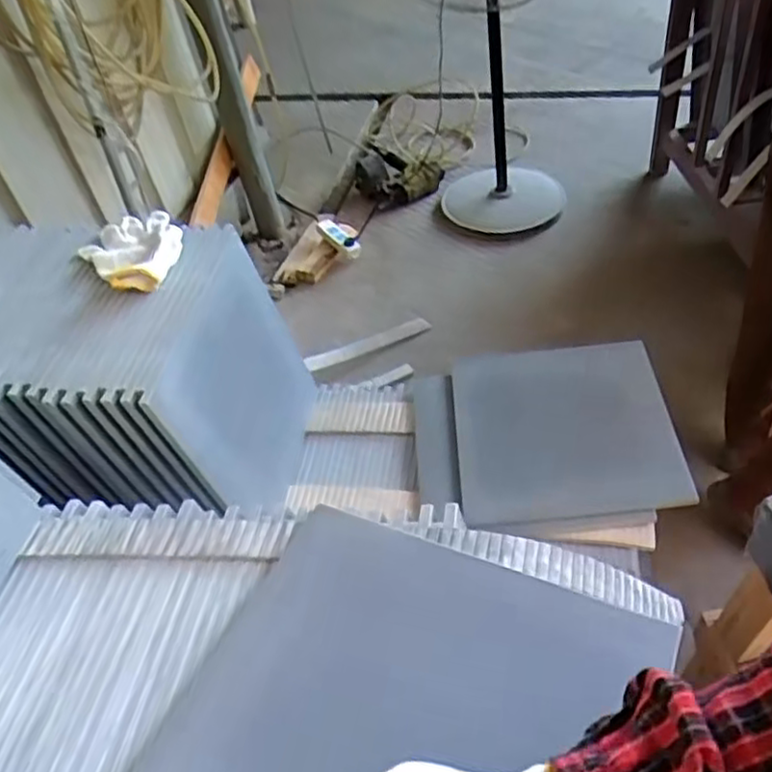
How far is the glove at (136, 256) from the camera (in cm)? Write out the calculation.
Edge pixels: (101, 279), (167, 213)
True size ~ 11.7 cm
Size in pixels = sqrt((167 - 101)**2 + (279 - 213)**2) = 93 px
Focal length ~ 710 px
Depth = focal length * true size / size in pixels = 710 * 11.7 / 93 = 89.3 cm
